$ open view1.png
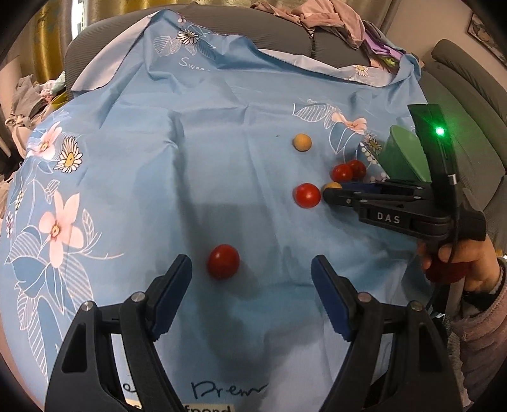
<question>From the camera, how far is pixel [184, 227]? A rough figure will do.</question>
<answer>147 mm</answer>
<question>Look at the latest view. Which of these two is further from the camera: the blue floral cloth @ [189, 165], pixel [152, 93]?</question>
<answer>pixel [152, 93]</answer>
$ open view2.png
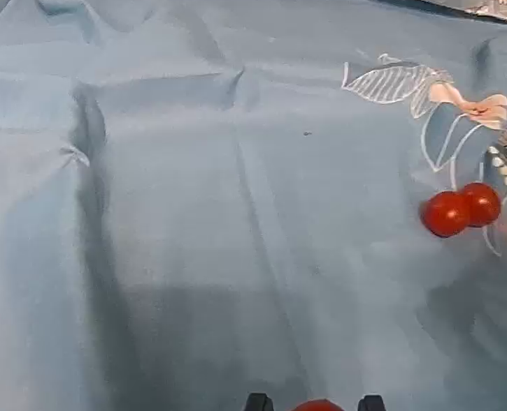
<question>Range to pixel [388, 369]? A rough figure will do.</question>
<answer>184 mm</answer>
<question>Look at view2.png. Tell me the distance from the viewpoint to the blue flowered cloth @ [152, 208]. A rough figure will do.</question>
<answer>232 mm</answer>
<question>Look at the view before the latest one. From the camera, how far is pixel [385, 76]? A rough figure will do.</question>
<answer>483 mm</answer>
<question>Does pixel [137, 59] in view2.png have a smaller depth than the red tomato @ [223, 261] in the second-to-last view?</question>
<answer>nope</answer>
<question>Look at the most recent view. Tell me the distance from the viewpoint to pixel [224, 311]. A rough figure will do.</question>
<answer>195 mm</answer>
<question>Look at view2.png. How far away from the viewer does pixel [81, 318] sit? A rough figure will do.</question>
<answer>150 mm</answer>
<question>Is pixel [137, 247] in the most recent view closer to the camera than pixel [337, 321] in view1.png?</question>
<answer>nope</answer>
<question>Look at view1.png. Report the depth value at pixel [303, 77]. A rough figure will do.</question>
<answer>475 mm</answer>
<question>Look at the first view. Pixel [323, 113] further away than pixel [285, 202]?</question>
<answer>yep</answer>
